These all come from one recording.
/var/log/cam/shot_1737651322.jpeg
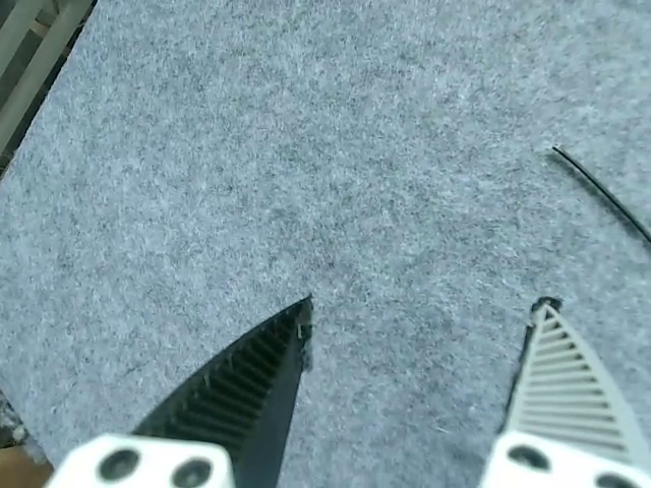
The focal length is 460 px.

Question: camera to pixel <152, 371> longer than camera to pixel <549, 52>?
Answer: Yes.

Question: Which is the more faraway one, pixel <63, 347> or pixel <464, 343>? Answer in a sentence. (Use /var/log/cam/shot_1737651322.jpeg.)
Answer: Pixel <63, 347>, it's more distant.

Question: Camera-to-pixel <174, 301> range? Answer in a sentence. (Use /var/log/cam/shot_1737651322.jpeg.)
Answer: It's 214 millimetres away.

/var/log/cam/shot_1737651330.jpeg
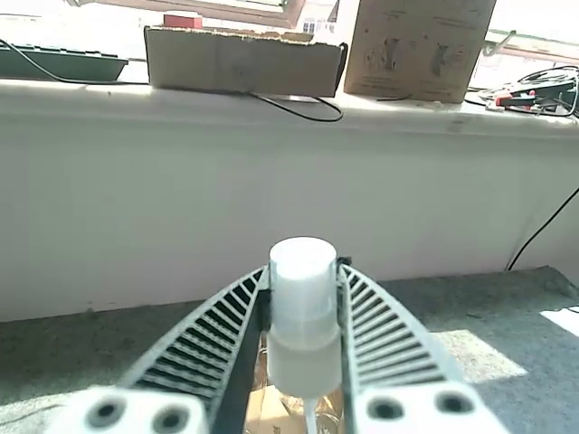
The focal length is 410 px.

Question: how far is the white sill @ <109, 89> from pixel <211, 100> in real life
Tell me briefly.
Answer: Looks like 90 millimetres.

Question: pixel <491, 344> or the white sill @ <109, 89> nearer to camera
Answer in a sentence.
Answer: The white sill @ <109, 89> is closest.

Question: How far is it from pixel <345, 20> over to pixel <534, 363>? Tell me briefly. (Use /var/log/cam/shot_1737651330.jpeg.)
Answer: Somewhere around 480 millimetres.

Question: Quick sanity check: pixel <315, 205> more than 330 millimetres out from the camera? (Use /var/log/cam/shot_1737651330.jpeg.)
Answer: Yes.

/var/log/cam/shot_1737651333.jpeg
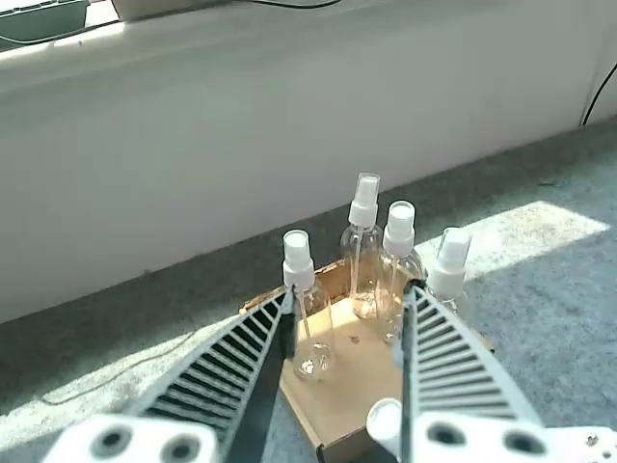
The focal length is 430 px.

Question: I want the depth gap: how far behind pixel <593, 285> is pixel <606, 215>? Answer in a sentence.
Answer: It's 73 millimetres farther away.

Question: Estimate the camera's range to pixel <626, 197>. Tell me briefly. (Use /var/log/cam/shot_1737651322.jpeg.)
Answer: Looks like 146 millimetres.

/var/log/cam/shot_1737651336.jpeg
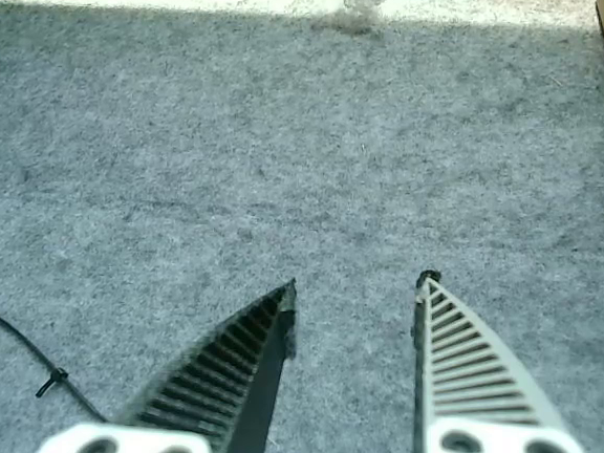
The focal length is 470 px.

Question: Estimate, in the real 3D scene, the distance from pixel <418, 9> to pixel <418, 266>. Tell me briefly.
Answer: Around 148 millimetres, point to point.

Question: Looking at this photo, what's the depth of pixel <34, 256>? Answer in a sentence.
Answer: The depth is 232 millimetres.

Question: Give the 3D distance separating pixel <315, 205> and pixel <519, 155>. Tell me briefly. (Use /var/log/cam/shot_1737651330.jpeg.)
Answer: About 320 millimetres, straight-line.

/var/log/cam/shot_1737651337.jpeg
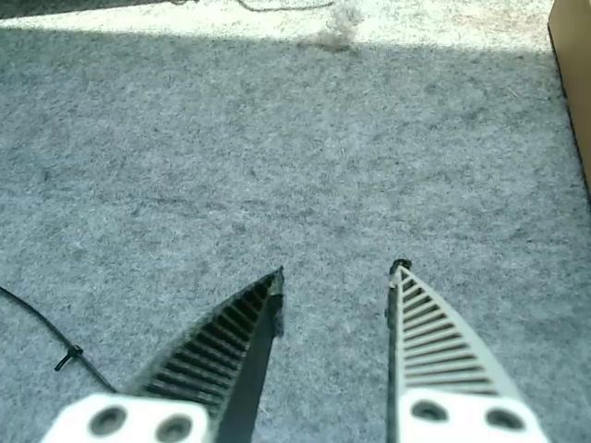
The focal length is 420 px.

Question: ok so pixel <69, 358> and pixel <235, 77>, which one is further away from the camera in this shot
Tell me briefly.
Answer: Farther: pixel <235, 77>

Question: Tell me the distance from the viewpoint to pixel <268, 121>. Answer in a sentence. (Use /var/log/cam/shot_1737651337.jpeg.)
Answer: I'd estimate 243 millimetres.

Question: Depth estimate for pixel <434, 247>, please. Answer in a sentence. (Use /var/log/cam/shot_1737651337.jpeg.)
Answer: It's about 197 millimetres away.

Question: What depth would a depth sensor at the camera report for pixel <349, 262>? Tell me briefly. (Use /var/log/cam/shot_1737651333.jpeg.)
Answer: Estimated at 389 millimetres.

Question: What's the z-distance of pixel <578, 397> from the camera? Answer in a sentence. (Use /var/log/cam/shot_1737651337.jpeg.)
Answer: That's 163 millimetres.

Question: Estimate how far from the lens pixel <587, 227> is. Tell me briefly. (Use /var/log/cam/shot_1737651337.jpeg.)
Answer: Around 190 millimetres.

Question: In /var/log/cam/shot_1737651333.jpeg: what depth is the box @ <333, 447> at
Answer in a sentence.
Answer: It's 286 millimetres away.

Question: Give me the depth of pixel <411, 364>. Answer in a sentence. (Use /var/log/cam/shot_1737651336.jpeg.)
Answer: It's roughly 182 millimetres from the lens.

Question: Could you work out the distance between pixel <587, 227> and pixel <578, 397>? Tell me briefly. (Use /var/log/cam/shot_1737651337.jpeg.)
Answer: ~75 millimetres

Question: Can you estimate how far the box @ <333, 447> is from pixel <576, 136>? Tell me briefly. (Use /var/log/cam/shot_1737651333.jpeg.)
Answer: About 569 millimetres, straight-line.

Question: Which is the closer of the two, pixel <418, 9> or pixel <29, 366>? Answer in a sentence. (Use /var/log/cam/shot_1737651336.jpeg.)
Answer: That would be pixel <29, 366>.

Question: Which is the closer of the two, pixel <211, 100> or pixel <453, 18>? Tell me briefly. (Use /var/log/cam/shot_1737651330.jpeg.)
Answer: Looks like pixel <211, 100>.

